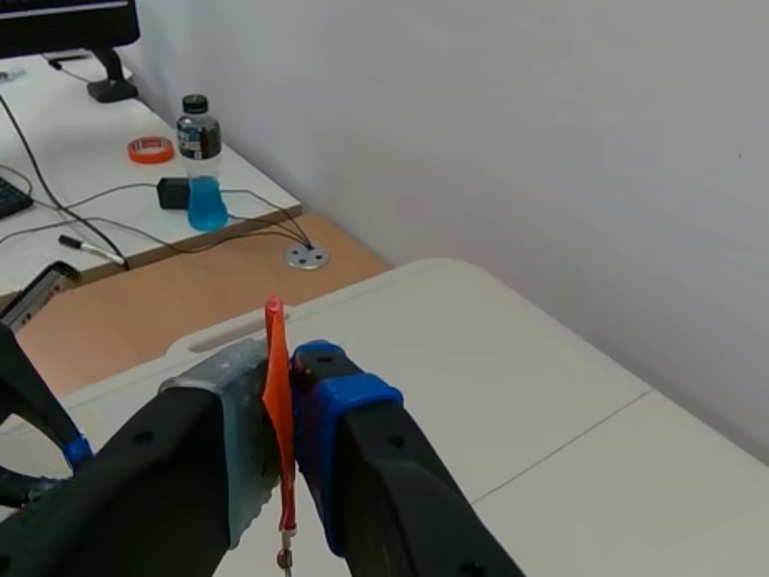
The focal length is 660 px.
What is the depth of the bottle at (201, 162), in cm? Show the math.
Actual size ≈ 22.4 cm
Edge pixels: (196, 95), (207, 231)
Size in pixels = √((207 - 196)² + (231 - 95)²) = 136 px
Depth = focal length × actual size / size in pixels = 660 × 22.4 / 136 = 108.7 cm
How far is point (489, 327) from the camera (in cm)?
63.8
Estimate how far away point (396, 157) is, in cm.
95.8
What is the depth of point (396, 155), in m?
0.956
